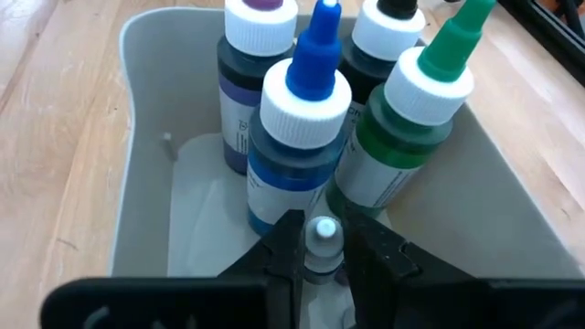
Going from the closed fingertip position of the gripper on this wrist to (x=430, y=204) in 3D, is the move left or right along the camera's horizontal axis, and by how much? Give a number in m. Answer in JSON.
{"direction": "right", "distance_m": 0.054}

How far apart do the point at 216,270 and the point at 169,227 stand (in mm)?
34

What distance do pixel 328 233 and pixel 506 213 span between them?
0.206 feet

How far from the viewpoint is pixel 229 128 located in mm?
149

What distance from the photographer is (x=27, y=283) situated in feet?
0.435

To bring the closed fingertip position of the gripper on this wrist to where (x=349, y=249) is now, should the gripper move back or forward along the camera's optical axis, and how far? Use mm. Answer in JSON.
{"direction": "back", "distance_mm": 18}

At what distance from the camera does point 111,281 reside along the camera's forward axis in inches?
1.43

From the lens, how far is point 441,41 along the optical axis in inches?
3.51

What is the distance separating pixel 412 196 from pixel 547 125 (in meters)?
0.190

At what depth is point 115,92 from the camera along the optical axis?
8.07 inches

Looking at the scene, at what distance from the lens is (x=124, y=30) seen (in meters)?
0.120

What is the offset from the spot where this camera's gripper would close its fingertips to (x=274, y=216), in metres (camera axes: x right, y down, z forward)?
(-0.019, 0.003, 0.018)

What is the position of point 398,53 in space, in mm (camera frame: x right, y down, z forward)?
(41, -45, 117)

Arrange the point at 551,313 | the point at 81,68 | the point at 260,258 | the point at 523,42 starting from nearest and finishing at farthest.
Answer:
the point at 551,313, the point at 260,258, the point at 81,68, the point at 523,42

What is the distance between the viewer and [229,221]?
161 millimetres

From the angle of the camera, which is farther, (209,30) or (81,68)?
(81,68)

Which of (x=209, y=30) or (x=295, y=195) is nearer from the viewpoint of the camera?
(x=295, y=195)

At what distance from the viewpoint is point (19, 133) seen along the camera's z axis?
175 millimetres

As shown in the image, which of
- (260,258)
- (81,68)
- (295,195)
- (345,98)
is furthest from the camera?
(81,68)

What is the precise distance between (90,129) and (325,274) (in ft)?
0.554

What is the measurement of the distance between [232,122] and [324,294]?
0.096 meters

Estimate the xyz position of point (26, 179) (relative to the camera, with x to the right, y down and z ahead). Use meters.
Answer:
(-0.145, 0.007, 0.161)

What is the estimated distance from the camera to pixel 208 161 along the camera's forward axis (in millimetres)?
181

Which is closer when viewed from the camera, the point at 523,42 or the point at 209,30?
the point at 209,30

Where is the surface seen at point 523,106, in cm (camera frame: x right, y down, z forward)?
(20.5, -5.3, 26.3)

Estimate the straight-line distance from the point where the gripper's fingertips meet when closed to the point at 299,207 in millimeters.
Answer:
15

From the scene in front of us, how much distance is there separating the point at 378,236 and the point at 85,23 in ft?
0.942
